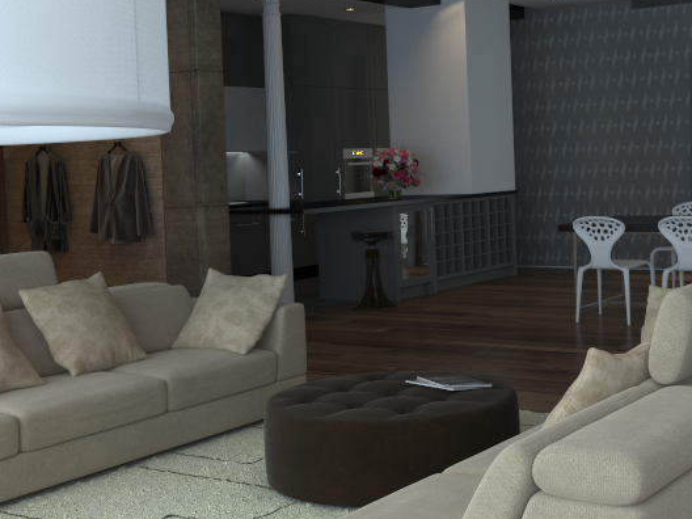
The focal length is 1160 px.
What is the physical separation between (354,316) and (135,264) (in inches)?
74.0

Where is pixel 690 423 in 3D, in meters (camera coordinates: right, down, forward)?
(0.80, 0.38, 2.66)

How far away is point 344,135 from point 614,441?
11449 mm

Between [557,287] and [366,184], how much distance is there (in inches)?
141

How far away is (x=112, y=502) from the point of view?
473 cm

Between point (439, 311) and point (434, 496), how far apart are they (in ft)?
22.3

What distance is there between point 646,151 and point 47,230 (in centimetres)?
641

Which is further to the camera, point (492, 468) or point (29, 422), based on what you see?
point (29, 422)

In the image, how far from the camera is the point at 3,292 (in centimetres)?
553

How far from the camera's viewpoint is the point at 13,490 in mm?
4765

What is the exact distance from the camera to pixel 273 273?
33.3 feet

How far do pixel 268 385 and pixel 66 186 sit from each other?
440cm

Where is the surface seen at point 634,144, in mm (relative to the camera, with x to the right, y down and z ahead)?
(3188, -1262, 12572)

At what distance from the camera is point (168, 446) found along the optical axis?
5.42 meters

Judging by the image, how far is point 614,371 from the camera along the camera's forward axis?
314 centimetres

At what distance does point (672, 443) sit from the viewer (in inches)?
99.7

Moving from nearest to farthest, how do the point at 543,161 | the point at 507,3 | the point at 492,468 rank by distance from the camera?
the point at 492,468
the point at 507,3
the point at 543,161

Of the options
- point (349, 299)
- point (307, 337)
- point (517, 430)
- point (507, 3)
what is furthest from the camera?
point (507, 3)

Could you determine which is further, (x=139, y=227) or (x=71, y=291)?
(x=139, y=227)

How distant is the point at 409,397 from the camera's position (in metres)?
4.73

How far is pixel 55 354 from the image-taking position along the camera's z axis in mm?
5469

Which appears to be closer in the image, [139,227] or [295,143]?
[139,227]

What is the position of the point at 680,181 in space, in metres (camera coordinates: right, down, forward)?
(3.62, -0.84, 12.30)
